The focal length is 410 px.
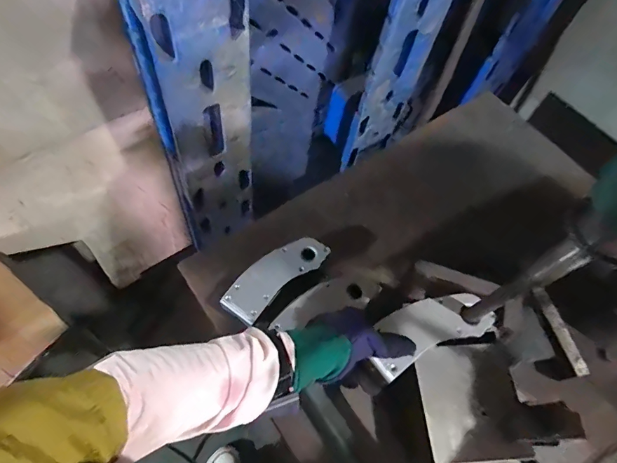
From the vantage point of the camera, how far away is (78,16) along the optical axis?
599mm

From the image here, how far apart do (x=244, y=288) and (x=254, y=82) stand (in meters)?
0.463

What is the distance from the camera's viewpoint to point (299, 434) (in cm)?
80.5

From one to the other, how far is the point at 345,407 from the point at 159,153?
703mm

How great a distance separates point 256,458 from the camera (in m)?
1.243

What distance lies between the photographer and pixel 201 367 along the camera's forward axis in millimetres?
375

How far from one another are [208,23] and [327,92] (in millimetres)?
511

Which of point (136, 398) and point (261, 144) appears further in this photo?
point (261, 144)

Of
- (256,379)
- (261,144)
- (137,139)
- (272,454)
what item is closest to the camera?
(256,379)

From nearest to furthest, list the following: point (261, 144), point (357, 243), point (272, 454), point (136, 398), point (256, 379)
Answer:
point (136, 398)
point (256, 379)
point (357, 243)
point (261, 144)
point (272, 454)

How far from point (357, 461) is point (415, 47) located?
740 millimetres

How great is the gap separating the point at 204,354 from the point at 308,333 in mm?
124

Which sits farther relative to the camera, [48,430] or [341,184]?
[341,184]

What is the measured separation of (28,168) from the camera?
0.741 meters

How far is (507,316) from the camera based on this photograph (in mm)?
533

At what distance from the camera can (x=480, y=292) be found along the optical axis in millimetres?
512

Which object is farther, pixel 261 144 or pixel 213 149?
pixel 261 144

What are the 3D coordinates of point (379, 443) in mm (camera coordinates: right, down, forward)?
(87, 264, 517)

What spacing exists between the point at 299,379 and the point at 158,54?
0.451 meters

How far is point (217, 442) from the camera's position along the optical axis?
1.233 meters

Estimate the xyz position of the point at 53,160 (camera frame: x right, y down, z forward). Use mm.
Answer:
(-494, -138, 763)

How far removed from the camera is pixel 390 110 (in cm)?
98.8

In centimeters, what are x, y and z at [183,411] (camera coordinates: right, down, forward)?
(-11.2, 15.9, 35.7)
